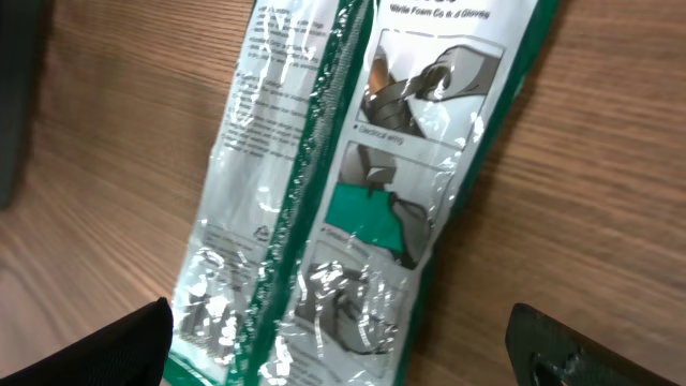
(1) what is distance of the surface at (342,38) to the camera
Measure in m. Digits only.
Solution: 0.151
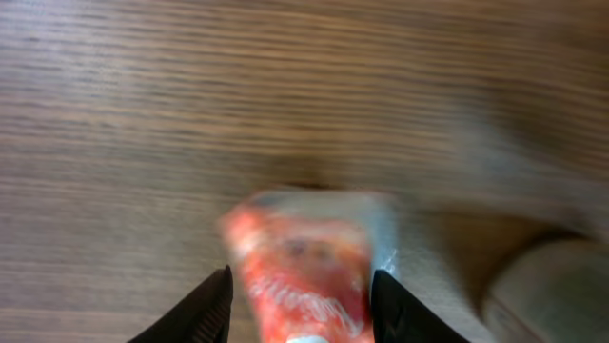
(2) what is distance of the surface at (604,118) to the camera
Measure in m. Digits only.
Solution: 0.123
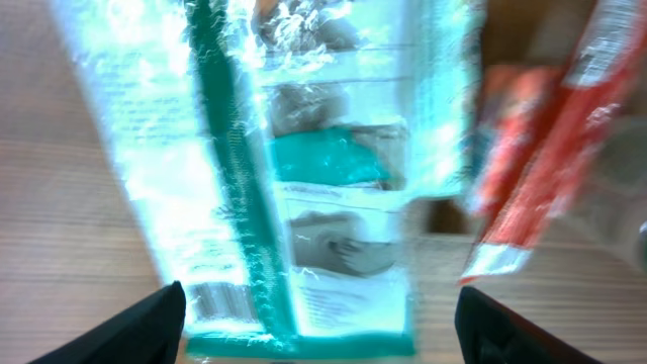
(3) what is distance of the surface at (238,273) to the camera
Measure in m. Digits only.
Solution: 0.165
